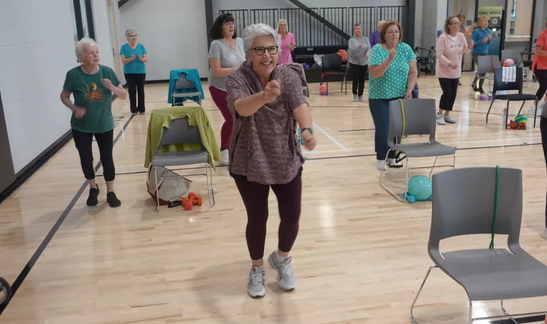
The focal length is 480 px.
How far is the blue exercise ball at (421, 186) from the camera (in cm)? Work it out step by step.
Opposite edges: (419, 174), (419, 201)
True span ≈ 22.6 cm
Apparent span = 201 - 174 = 27 px
Distance from the camera = focal length × true span / apparent span = 480 × 22.6 / 27 = 401.8 cm
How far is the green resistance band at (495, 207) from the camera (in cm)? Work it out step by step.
Opposite edges: (498, 165), (491, 249)
True span ≈ 39.7 cm
Apparent span = √((498 - 491)² + (249 - 165)²) = 84 px
Distance from the camera = focal length × true span / apparent span = 480 × 39.7 / 84 = 226.9 cm
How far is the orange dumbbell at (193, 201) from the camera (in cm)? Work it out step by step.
Opposite edges: (181, 201), (202, 201)
True span ≈ 18.3 cm
Apparent span = 202 - 181 = 21 px
Distance from the camera = focal length × true span / apparent span = 480 × 18.3 / 21 = 418.3 cm
